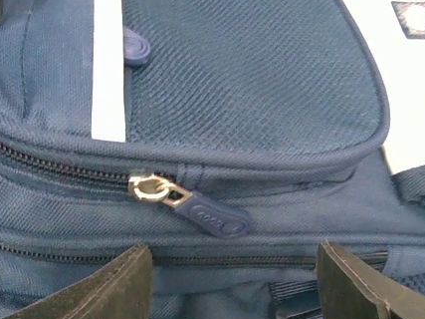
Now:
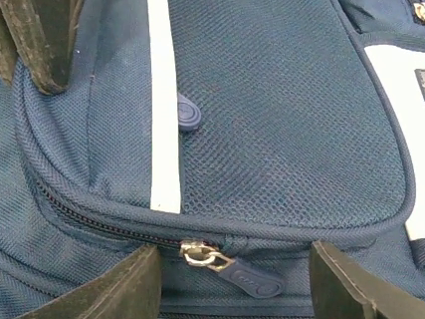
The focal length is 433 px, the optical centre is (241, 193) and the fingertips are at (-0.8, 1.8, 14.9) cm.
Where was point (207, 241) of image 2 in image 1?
[158, 171]
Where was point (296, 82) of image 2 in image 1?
[257, 16]
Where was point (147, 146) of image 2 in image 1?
[88, 75]
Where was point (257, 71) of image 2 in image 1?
[214, 6]
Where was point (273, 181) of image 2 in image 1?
[229, 109]
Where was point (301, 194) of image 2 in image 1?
[260, 121]
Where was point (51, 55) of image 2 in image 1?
out of view
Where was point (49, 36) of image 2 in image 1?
out of view
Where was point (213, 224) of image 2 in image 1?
[163, 153]
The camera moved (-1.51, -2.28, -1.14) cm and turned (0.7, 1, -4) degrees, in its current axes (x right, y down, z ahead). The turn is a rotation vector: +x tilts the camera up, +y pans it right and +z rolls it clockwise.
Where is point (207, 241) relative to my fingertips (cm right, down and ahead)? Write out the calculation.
Same point in image 1: (158, 171)
Lens distortion: small
Corrected for the turn = (158, 171) rotated by (-0.7, -1, 4) degrees = (152, 170)
Disparity in y = 170 − 241 = -71 px
Pixels from centre = 170 − 193 = -23 px
Depth = (focal length × move down − pixels from centre × move ahead) ÷ disparity = (433 × (-2.28) − (-23) × (-1.14)) ÷ (-71) = (-987.24 − 26.22) ÷ (-71) = -1013.46 ÷ (-71) = 14.3 cm
Right of the camera = (x − centre x) × depth ÷ focal length = (207 − 241) × 14.3 ÷ 433 = -1.1 cm
Down from the camera = (y − centre y) × depth ÷ focal length = (241 − 193) × 14.3 ÷ 433 = 1.6 cm
From the fingertips = (right, down, depth) − fingertips = (-1.1, 1.6, 14.3) − (-0.8, 1.8, 14.9) = (-0.3, -0.2, -0.6) cm
Between the fingers? yes
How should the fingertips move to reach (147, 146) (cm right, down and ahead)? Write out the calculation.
Same point in image 1: (88, 75)
Lens distortion: small
Corrected for the turn = (88, 75) rotated by (-0.7, -1, 4) degrees = (88, 69)
Disparity in y = 69 − 146 = -77 px
Pixels from centre = 69 − 193 = -124 px
Depth = (focal length × move down − pixels from centre × move ahead) ÷ disparity = (433 × (-2.28) − (-124) × (-1.14)) ÷ (-77) = (-987.24 − 141.36) ÷ (-77) = -1128.6 ÷ (-77) = 14.7 cm
Right of the camera = (x − centre x) × depth ÷ focal length = (147 − 241) × 14.7 ÷ 433 = -3.2 cm
Down from the camera = (y − centre y) × depth ÷ focal length = (146 − 193) × 14.7 ÷ 433 = -1.6 cm
From the fingertips = (right, down, depth) − fingertips = (-3.2, -1.6, 14.7) − (-0.8, 1.8, 14.9) = (-2.4, -3.4, -0.2) cm
Between the fingers? no
